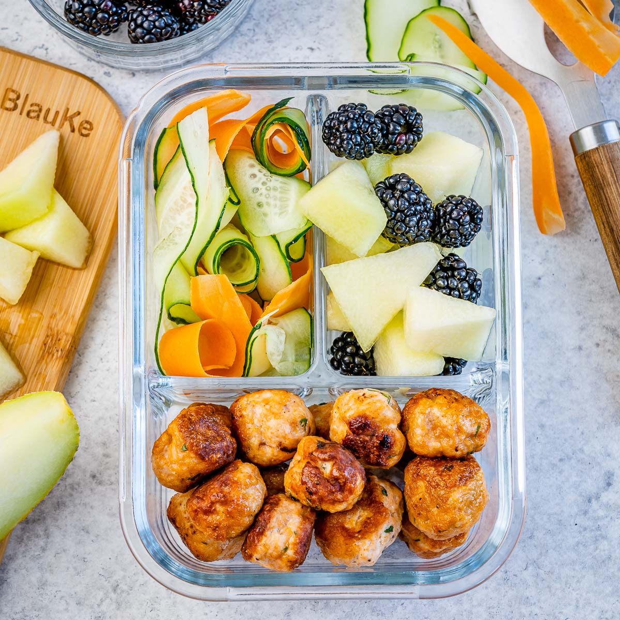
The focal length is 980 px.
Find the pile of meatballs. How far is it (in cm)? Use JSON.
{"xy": [325, 475], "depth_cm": 35.5}
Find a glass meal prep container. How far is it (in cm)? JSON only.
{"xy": [320, 379], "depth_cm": 40.1}
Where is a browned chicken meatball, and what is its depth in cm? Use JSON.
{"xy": [218, 511], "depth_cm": 36.0}
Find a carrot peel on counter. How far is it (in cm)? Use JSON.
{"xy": [535, 126], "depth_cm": 44.2}
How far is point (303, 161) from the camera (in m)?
0.405
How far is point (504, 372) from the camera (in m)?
0.402
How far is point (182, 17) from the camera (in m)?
0.445
